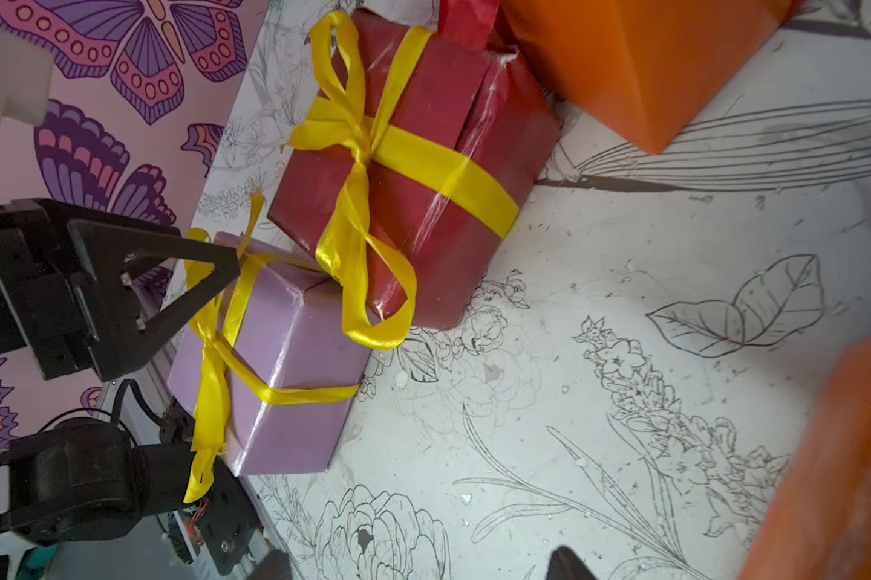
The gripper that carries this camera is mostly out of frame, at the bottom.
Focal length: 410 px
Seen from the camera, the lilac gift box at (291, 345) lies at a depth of 25.9 centimeters.
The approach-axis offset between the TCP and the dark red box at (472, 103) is 16.0 centimeters.
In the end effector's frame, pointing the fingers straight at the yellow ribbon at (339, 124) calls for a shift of 4.7 centimeters to the left and 8.8 centimeters up.
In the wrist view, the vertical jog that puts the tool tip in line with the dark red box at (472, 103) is 9.6 centimeters up.
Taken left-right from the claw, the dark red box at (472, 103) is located 2.5 centimeters to the right.
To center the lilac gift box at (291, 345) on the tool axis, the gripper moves 8.1 centimeters to the left and 2.9 centimeters down.
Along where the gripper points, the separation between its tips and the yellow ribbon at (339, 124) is 20.5 centimeters.
